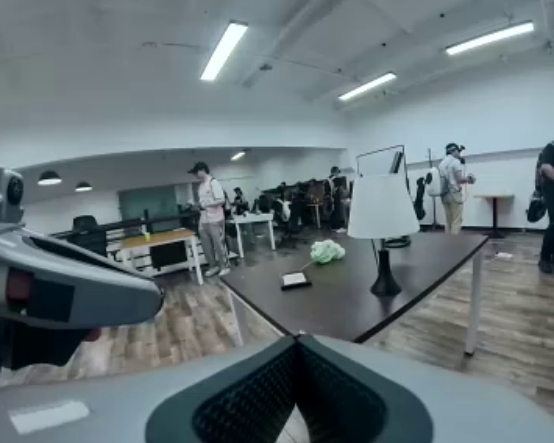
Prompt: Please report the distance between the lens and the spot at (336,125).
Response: Estimated at 5.30 metres.

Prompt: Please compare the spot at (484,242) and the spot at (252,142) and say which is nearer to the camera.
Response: The closer one is the spot at (484,242).

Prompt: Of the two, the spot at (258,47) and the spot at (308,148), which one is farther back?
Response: the spot at (308,148)

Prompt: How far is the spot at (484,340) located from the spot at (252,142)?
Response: Just about 4.47 metres.

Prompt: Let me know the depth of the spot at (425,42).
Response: 2.60 metres.

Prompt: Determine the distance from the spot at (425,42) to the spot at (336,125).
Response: The distance is about 2.82 metres.

